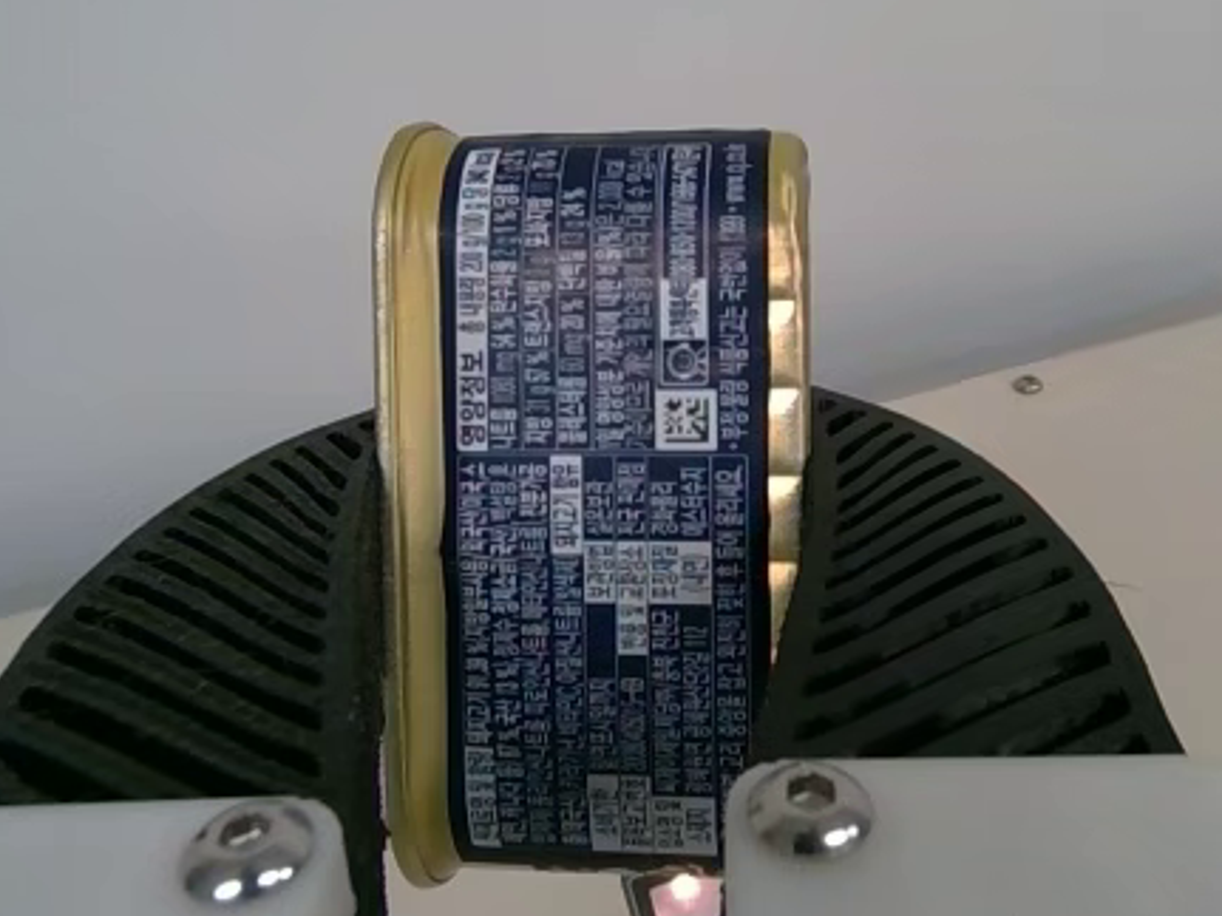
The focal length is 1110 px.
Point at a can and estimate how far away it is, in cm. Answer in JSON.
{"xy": [605, 503], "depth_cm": 11.3}
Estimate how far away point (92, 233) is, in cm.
45.5
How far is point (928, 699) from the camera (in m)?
0.082
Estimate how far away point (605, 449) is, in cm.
11.2
